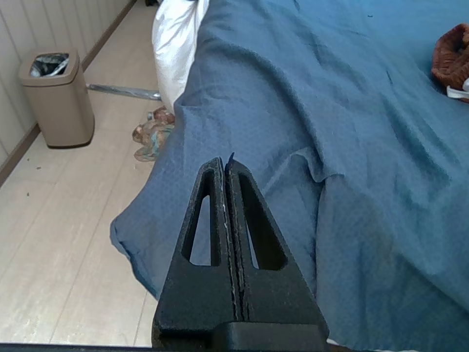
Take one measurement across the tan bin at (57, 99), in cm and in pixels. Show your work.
Actual size ≈ 33.6 cm
Edges: (44, 48), (69, 147)
Size in the image = √((69 - 44)² + (147 - 48)²) = 102 px
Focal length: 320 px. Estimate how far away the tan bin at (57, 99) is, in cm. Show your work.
Depth = focal length × actual size / size in the image = 320 × 33.6 / 102 = 105.4 cm
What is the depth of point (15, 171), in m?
1.074
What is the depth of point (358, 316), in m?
0.319
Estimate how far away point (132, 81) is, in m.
1.440
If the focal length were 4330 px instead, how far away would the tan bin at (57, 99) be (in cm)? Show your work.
Depth = focal length × actual size / size in the image = 4330 × 33.6 / 102 = 1426.4 cm
